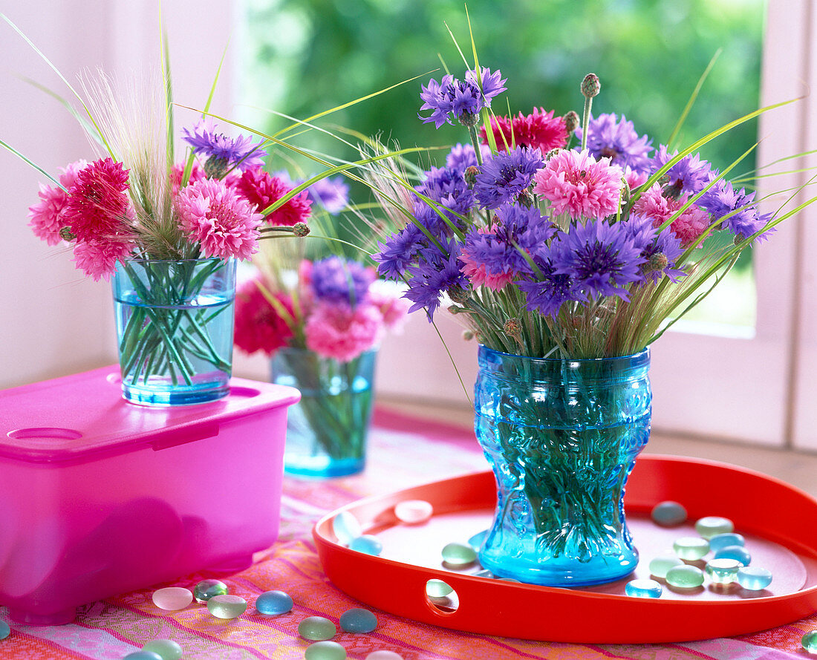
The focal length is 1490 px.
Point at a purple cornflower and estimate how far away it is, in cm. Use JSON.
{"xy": [599, 259], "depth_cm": 67.2}
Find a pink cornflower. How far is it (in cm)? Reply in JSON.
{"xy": [529, 131], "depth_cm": 75.1}
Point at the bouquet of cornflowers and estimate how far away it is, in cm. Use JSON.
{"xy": [561, 225], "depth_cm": 74.1}
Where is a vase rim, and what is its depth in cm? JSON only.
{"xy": [572, 360], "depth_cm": 72.1}
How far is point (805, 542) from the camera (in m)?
0.819
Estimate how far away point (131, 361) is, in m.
0.786
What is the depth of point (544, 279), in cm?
68.9
